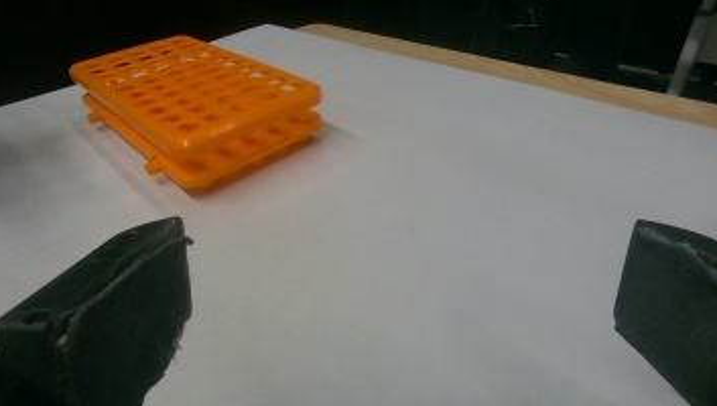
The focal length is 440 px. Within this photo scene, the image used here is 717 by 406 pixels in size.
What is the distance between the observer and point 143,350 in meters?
0.071

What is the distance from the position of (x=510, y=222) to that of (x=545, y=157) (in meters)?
0.084

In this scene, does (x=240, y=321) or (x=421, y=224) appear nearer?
(x=240, y=321)

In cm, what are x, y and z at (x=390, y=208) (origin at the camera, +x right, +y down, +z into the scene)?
(2.1, 0.3, 28.9)

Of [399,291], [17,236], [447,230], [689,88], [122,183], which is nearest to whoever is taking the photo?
[399,291]

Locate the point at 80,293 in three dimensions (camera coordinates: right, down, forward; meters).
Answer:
(-0.038, 0.012, 0.060)

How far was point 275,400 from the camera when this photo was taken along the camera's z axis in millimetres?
187

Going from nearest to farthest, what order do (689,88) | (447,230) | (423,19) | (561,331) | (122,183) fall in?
(561,331) → (447,230) → (122,183) → (423,19) → (689,88)

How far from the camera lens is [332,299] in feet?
0.756

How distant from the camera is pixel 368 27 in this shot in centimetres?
166.6

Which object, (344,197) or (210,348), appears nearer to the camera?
(210,348)

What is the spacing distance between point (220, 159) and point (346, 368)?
180 millimetres

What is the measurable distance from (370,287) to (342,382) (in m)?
0.057

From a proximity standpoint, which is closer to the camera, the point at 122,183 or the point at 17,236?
the point at 17,236

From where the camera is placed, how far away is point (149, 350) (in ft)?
0.238

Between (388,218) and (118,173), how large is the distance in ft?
0.734

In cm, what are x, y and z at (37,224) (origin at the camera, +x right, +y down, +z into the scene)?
(-22.3, 1.5, 30.3)

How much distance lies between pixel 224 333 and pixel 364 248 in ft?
0.297

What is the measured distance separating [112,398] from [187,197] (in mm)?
269

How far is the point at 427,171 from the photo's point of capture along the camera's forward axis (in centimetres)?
32.2

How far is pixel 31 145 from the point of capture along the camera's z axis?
40.1 cm

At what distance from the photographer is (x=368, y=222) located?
11.00 inches

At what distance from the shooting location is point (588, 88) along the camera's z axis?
0.463 metres
